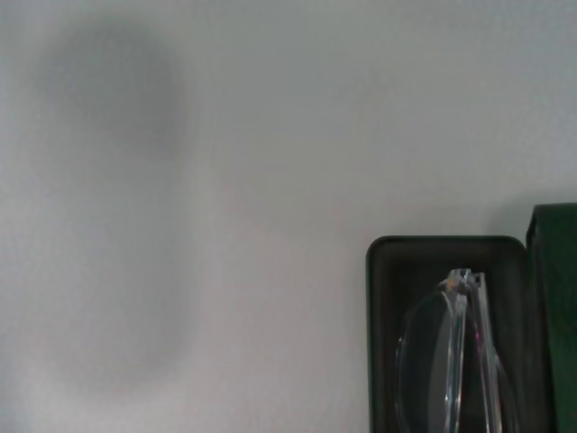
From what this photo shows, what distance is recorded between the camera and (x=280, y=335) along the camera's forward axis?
0.775ft

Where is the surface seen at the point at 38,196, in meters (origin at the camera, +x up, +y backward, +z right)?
(0.010, -0.254, -0.118)

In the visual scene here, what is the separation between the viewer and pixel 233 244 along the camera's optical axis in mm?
246

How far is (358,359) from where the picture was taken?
233mm

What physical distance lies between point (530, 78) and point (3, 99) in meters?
0.249

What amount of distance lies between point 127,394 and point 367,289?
0.111m

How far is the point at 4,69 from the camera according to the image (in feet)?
0.878

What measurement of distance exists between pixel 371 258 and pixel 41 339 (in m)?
0.147

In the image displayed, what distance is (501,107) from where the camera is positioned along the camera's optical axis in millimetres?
254

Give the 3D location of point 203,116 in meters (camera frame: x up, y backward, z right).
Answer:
(0.048, -0.259, -0.043)

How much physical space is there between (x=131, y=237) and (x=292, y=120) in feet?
0.301

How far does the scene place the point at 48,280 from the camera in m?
0.245

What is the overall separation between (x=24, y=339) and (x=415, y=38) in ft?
0.739

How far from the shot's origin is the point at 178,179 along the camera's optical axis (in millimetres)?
253

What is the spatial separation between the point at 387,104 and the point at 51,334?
0.183m

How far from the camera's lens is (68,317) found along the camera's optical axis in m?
0.241

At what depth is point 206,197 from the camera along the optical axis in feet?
0.823

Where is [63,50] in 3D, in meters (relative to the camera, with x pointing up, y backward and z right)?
(0.082, -0.269, -0.113)
